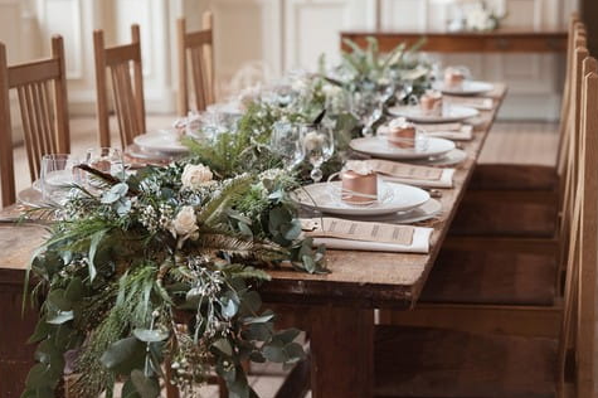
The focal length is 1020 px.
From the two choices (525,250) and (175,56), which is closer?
(525,250)

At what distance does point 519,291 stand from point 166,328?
4.12ft

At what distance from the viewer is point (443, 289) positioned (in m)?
2.55

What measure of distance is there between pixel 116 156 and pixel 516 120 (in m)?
6.33

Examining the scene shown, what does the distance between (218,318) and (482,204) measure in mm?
1978

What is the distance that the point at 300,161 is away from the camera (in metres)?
2.15

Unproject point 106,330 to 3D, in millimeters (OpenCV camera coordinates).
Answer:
(-297, 203, 1571)

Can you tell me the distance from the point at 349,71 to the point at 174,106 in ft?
15.1

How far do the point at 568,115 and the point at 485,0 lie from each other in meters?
4.57

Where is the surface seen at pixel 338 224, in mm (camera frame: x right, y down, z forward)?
(75, 49, 1950)

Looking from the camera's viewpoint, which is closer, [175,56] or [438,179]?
[438,179]

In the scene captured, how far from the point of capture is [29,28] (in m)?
7.54

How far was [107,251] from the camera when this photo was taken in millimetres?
1659

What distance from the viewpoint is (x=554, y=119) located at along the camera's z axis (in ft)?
26.2

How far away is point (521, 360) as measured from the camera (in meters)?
2.07

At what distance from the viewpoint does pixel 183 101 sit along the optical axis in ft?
12.9

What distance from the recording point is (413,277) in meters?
1.67

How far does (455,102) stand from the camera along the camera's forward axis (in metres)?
3.96

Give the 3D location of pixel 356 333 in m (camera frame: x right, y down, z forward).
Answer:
(0.10, 0.23, 1.74)

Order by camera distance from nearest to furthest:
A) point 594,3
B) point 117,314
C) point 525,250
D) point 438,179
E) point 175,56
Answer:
point 117,314, point 438,179, point 525,250, point 175,56, point 594,3

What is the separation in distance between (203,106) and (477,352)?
229cm

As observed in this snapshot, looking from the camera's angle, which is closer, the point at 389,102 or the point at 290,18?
the point at 389,102

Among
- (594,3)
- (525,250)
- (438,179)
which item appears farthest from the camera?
(594,3)
